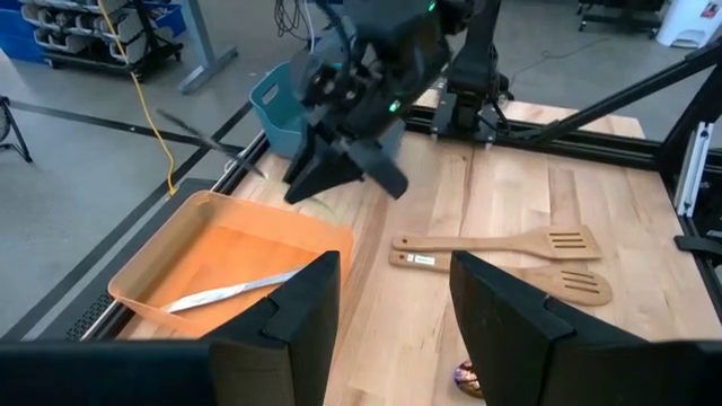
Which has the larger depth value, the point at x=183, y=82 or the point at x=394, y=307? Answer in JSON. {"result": "point at x=183, y=82"}
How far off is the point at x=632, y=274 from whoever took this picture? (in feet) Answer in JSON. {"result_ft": 1.7}
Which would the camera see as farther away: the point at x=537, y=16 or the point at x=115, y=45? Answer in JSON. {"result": "point at x=537, y=16"}
